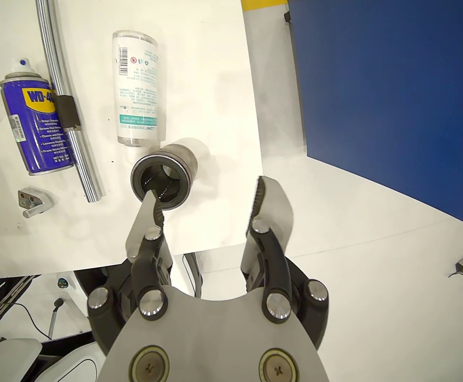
The white bottle has a width of 4 cm.
Between the white bottle and the can at (50, 158), the one more in the foreground is the white bottle.
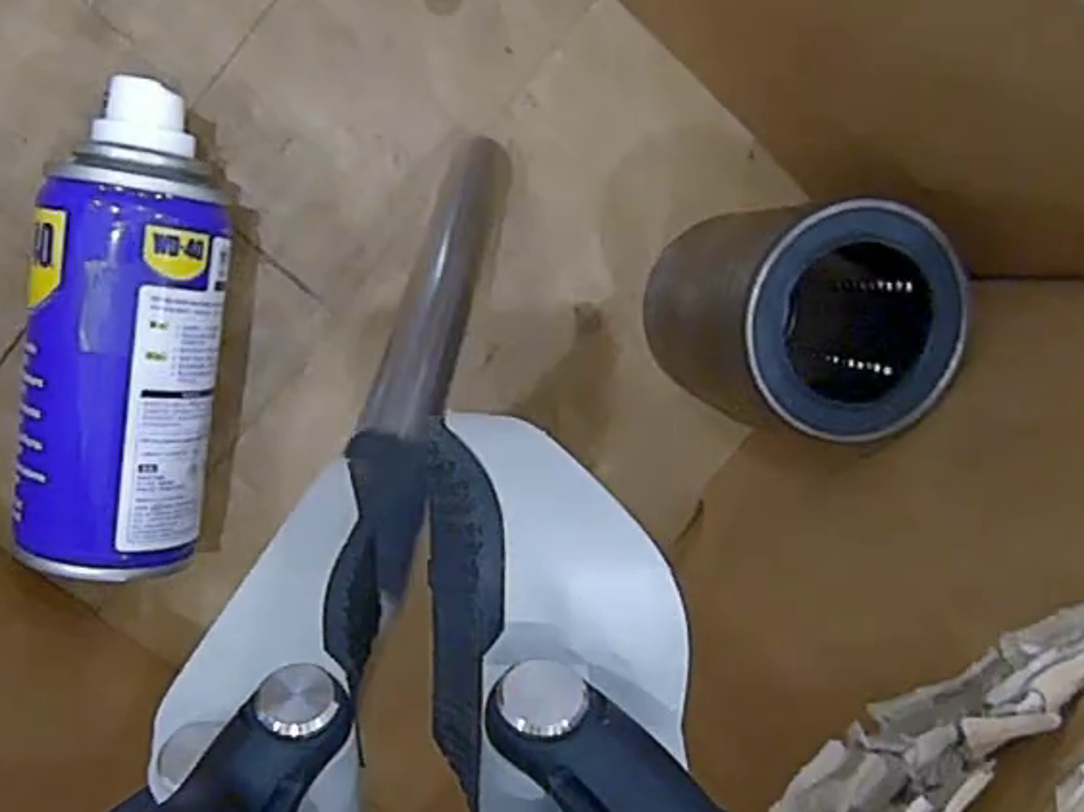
The dark hollow metal cylinder at (828, 326) has a width of 5 cm.
Between the shiny metal rod and the blue spray can, the one more in the foreground is the blue spray can.
